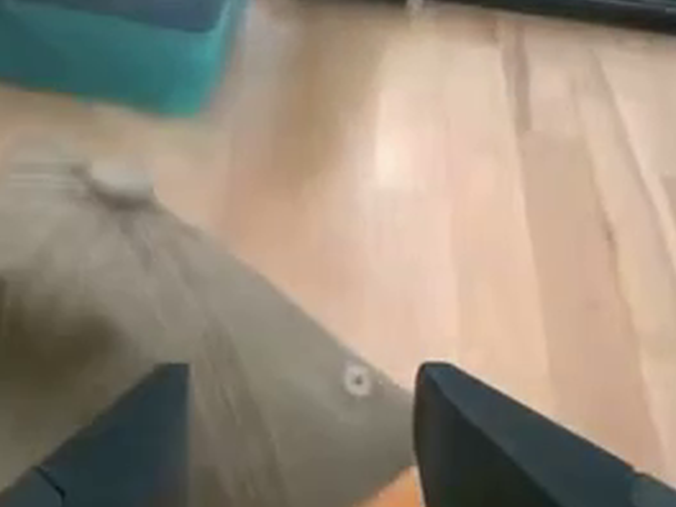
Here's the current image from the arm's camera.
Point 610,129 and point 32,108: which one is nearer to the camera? That's point 32,108.
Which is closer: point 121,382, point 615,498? Point 615,498 is nearer the lens.
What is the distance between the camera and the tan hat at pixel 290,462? Looks like 217 mm.
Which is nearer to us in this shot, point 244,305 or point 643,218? Point 244,305, by the look of it.
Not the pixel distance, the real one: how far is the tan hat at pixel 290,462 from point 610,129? ~465 mm
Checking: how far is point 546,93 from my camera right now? 631 mm.
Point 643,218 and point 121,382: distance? I get 427 mm.
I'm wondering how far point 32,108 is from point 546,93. Looks like 364 mm.
